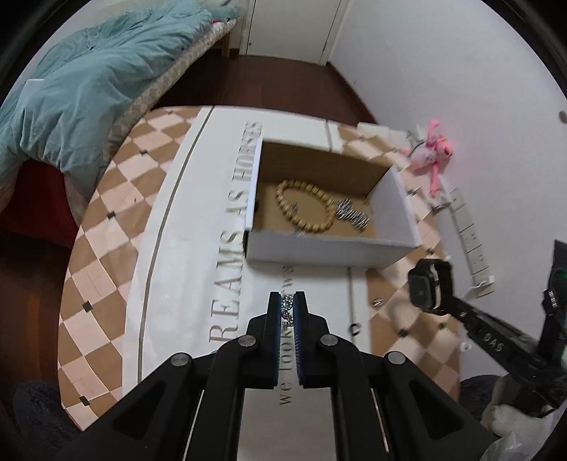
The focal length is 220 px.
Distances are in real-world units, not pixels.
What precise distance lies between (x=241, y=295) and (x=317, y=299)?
82 mm

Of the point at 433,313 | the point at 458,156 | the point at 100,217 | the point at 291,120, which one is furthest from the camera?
the point at 458,156

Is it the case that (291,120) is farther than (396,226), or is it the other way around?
(291,120)

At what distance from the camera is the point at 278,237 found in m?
0.18

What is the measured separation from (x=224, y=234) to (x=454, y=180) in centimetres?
92.5

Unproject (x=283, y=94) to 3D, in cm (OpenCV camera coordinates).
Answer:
(-0.4, -101.5, 126.6)

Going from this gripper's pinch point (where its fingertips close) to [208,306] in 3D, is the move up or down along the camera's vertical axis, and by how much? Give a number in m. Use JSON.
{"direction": "down", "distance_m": 0.032}

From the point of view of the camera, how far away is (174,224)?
0.23 metres

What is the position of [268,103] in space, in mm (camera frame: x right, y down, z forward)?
(-100, -873, 1176)

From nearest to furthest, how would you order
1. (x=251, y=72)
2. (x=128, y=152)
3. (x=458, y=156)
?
(x=128, y=152), (x=458, y=156), (x=251, y=72)

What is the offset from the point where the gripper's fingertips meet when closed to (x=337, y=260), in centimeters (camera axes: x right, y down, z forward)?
(5.8, -1.4, 10.3)

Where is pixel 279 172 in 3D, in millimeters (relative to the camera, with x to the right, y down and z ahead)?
(-6, -89, 273)

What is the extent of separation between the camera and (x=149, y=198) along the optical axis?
0.794 ft

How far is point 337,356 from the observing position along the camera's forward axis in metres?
0.07

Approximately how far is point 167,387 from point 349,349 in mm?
62

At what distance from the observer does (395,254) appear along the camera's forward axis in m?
0.22

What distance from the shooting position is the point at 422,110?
2.551 ft

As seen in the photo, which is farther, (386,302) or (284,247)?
(386,302)

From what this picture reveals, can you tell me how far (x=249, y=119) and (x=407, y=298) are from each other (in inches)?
15.30

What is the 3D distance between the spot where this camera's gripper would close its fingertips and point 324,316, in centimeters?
11.3

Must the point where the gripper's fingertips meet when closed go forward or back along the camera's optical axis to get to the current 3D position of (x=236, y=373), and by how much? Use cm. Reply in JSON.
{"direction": "back", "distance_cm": 7.2}

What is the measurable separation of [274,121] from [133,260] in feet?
1.07

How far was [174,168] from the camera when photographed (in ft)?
0.89

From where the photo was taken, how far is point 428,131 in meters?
0.69

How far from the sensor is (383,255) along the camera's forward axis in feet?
0.73

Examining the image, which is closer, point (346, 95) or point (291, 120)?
point (291, 120)

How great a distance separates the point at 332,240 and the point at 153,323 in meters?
0.20
